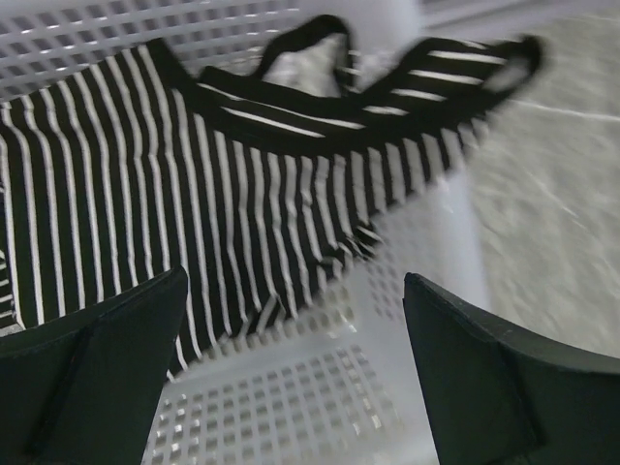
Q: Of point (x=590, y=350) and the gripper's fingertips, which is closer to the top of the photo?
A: the gripper's fingertips
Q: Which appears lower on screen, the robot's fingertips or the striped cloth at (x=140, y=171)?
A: the robot's fingertips
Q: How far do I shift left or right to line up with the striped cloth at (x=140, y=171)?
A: left: 9.2 cm
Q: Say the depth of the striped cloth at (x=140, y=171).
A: 21.8 cm
